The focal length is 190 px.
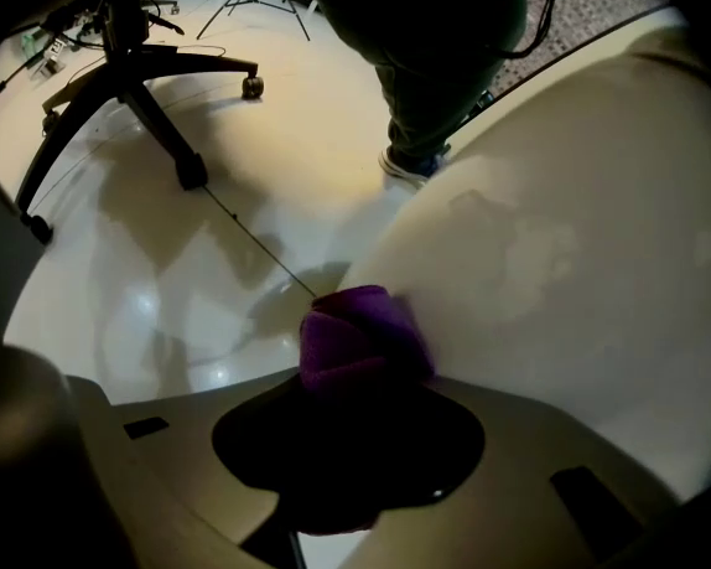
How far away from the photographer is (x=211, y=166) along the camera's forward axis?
270 mm

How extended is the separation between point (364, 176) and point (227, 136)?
350 mm

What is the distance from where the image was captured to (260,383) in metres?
0.07

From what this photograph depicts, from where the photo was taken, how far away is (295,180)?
357mm

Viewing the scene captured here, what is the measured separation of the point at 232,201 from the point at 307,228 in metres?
0.15

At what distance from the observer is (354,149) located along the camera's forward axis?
1.521ft

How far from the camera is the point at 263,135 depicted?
0.33 meters

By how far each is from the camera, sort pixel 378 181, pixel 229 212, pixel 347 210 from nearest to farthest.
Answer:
pixel 229 212, pixel 347 210, pixel 378 181

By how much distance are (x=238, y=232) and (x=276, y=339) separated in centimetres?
19.6

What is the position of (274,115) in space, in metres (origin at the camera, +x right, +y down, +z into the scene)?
(-0.207, -0.431, 0.353)

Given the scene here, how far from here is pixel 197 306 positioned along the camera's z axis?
23.9 cm

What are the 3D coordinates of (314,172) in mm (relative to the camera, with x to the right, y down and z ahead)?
(-95, -255, 383)

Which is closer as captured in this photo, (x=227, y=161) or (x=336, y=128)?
(x=227, y=161)

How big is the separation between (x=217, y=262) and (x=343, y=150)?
422 mm

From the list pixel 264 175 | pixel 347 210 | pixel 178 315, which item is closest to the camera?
pixel 178 315

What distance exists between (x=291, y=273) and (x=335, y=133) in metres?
0.43

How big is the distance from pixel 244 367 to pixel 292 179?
0.37 meters

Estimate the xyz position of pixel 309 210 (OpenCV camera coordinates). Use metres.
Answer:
(-0.096, -0.153, 0.362)

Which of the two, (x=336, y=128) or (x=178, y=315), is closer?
(x=178, y=315)

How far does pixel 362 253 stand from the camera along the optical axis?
16.12 inches

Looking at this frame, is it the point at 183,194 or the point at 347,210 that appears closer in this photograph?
the point at 183,194

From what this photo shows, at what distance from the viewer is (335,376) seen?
7.9 cm

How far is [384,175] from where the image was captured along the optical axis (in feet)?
1.65
